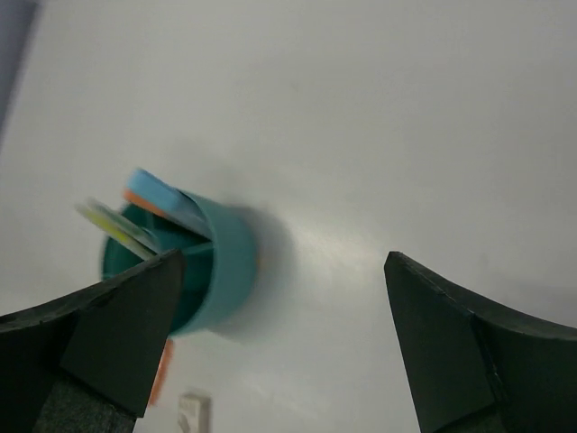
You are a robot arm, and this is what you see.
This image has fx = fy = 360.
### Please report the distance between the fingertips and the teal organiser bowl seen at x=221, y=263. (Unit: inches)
around 7.0 inches

